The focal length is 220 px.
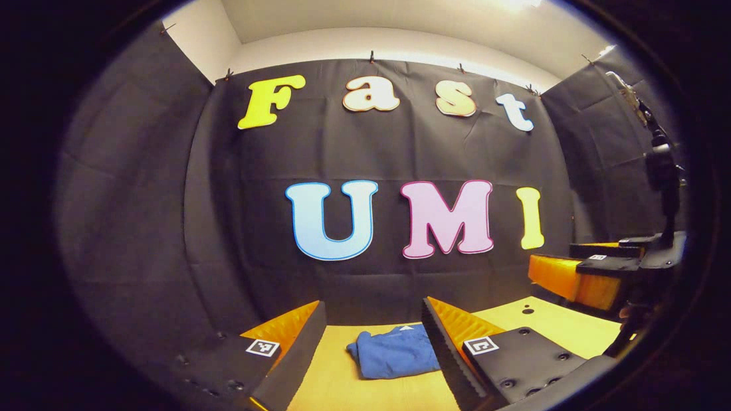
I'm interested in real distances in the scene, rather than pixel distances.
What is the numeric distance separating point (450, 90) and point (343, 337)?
1.272 metres

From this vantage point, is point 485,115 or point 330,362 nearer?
point 330,362

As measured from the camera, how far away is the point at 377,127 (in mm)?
794

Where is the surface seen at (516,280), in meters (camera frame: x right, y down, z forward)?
(0.681, 0.381, 0.728)

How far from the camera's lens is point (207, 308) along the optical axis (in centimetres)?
58.3

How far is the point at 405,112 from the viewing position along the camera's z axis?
80.9cm

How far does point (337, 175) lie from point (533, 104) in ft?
4.077

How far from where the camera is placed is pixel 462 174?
0.779 metres

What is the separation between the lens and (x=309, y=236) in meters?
0.725

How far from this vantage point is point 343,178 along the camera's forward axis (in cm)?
76.2

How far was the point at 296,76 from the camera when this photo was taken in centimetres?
82.1

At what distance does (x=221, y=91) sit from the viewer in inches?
30.89

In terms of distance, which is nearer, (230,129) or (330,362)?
(330,362)

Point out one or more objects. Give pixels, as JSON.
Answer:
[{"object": "blue garment", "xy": [393, 352]}, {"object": "wooden table", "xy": [358, 400]}]

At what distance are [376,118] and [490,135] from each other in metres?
0.543

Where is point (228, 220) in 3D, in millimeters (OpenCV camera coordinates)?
(-548, 65, 724)

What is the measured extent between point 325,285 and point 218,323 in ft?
1.740

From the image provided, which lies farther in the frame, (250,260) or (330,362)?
(250,260)
